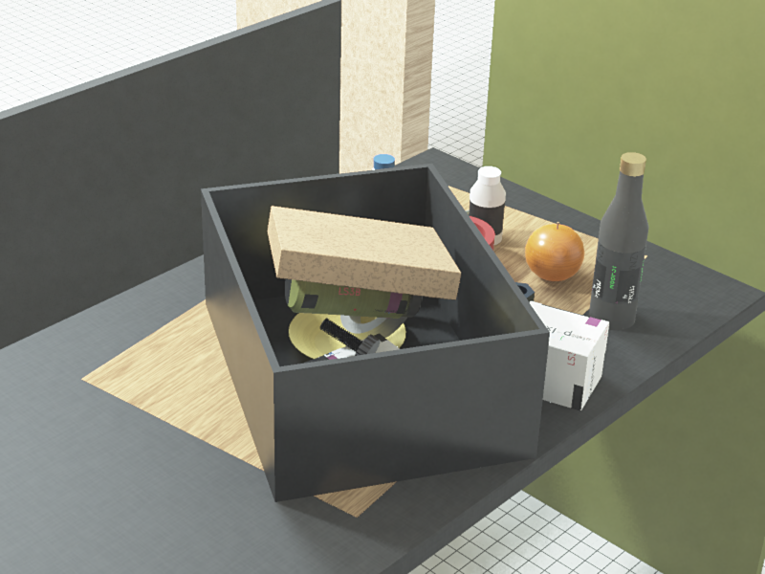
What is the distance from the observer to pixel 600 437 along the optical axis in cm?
246.2

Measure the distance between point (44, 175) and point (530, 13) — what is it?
2.554ft

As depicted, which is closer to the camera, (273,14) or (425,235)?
(425,235)

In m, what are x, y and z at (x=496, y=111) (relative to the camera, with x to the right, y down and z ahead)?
(0.186, -0.286, 2.344)

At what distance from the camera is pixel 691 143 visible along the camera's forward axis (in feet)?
6.888

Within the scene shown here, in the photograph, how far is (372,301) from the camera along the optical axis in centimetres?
166.7

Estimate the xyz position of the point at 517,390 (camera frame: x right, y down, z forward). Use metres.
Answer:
(0.146, 0.112, 1.555)

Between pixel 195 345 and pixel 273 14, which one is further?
pixel 273 14

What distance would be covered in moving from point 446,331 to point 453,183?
40.7cm

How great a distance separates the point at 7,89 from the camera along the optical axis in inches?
160.16

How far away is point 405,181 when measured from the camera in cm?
184.1

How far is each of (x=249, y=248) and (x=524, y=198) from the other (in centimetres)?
49.5

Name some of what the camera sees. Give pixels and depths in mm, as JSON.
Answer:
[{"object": "bottle", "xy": [489, 200], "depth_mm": 1972}, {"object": "box", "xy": [360, 253], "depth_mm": 1593}]

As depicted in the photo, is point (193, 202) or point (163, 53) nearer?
point (193, 202)

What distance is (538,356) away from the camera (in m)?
1.538

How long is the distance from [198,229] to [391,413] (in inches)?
32.69

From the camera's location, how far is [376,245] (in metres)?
1.640

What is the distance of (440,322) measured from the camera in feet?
6.028
